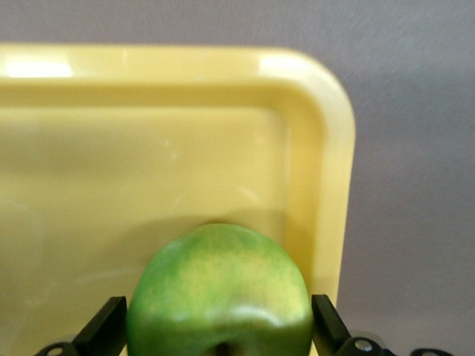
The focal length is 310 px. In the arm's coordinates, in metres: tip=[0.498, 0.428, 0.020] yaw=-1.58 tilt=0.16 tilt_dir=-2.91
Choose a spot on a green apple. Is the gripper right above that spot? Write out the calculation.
Green apple: pixel (220, 308)
Going straight down, the gripper lands at: (219, 301)
Offset right in the picture ≈ 0.002 m
Offset up in the picture ≈ 0.030 m, ignoring height (the point only appears below the landing spot because of the viewpoint)
Picture right, in the arm's axes = (cos(yaw), sin(yaw)) = (cos(-1.58), sin(-1.58)) = (-0.009, -1.000)
Picture up, in the arm's axes = (-sin(yaw), cos(yaw)) = (1.000, -0.009)
Move = offset right * picture right + offset up * picture up = 0.002 * (-0.009, -1.000) + 0.030 * (1.000, -0.009) = (0.030, -0.002) m
Target = tip + move = (0.498, 0.428) + (0.030, -0.002) = (0.528, 0.426) m
Distance to move = sqrt(0.030^2 + (-0.002)^2) = 0.030 m
Lined up (within 0.02 m)? 0.030 >= 0.02, so no
